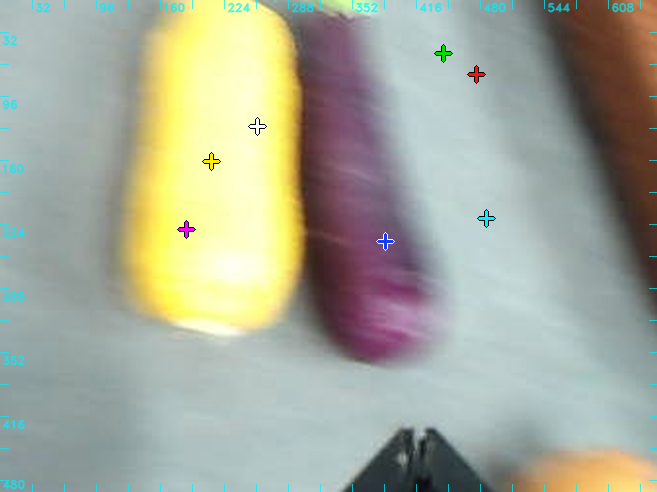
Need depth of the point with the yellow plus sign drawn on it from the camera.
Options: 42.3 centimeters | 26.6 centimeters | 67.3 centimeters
26.6 centimeters
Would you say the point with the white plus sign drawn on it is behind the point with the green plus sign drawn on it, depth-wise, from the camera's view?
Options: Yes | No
No
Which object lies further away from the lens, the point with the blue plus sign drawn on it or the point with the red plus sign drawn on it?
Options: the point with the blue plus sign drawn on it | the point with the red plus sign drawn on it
the point with the red plus sign drawn on it
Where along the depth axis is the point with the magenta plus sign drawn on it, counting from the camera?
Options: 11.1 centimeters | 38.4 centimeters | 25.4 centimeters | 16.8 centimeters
25.4 centimeters
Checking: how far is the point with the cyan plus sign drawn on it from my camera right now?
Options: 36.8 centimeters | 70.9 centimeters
36.8 centimeters
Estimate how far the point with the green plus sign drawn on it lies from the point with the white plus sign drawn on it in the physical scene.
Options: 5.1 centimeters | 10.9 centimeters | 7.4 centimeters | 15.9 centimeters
15.9 centimeters
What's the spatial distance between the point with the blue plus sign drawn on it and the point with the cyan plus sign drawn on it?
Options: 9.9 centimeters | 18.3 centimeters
9.9 centimeters
